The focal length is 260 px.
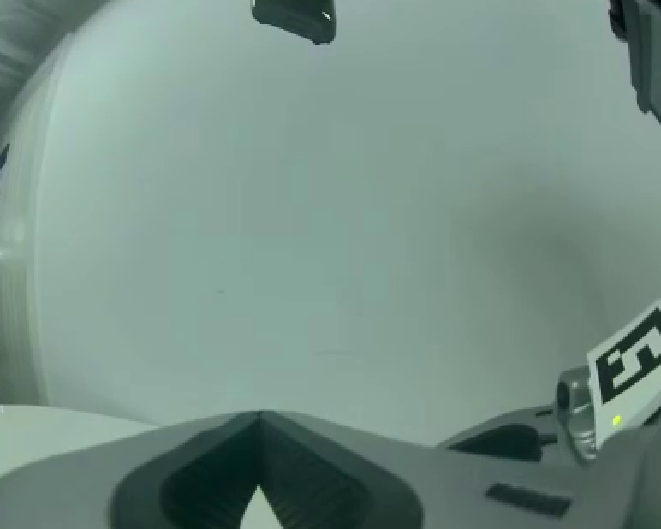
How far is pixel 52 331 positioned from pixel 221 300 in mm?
598

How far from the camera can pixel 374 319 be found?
328mm

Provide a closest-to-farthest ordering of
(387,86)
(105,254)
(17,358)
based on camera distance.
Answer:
(387,86)
(105,254)
(17,358)

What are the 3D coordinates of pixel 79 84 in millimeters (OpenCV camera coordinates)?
(-575, -485, 378)

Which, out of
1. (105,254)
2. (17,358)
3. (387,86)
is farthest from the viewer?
(17,358)

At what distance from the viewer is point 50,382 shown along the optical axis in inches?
17.03

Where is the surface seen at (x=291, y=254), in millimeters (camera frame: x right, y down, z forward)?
(-50, -14, 338)

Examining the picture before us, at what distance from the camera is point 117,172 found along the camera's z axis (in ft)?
1.220

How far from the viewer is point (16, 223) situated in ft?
1.435

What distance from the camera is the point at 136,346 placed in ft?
1.250

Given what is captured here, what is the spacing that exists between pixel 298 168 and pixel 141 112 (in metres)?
0.338

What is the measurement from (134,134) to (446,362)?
24.48 inches

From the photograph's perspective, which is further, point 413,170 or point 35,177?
point 35,177

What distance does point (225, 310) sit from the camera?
35.4 centimetres

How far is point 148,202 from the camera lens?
1.199ft

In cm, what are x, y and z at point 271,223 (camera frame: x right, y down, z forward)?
(-7.7, -5.6, 34.0)

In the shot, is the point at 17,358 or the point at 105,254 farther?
the point at 17,358

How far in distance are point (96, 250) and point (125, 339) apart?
0.201m

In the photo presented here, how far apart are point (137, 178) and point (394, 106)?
0.424m

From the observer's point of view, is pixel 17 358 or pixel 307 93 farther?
pixel 17 358

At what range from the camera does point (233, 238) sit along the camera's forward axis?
0.347 m

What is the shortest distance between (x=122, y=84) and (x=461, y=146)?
61.1cm

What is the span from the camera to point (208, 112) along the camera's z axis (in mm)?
343
